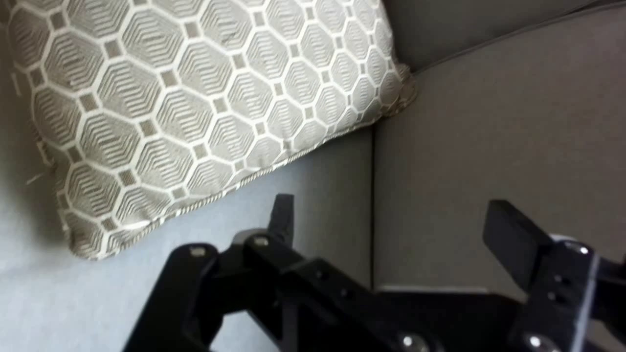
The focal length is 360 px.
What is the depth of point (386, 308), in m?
0.077
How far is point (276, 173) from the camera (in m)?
0.480
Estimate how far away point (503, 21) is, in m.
0.455
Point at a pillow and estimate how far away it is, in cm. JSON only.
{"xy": [188, 92], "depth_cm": 30.5}
